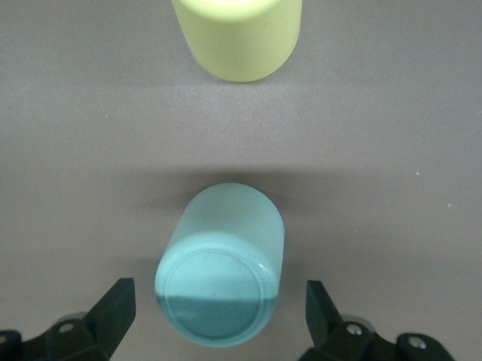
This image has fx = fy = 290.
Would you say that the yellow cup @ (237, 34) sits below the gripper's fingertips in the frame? No.
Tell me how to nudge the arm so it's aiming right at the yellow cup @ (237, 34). Go 8 mm right and 128 mm up.
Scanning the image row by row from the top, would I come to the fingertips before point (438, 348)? Yes.
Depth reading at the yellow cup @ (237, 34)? That's 128 mm.
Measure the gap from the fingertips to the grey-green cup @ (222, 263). 51 mm in a straight line.
